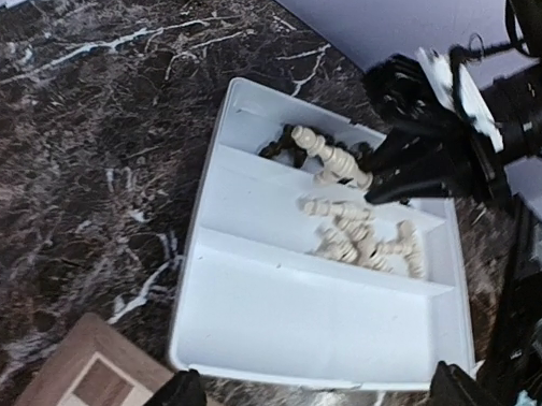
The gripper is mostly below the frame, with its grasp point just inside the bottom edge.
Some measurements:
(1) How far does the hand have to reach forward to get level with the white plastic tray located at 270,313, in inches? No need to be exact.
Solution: The white plastic tray located at 270,313 is 6 in ahead.
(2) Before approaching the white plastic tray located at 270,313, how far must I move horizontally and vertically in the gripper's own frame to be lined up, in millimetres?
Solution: The sideways and vertical offset from the gripper's axis to the white plastic tray located at 270,313 is 35 mm to the left and 119 mm down.
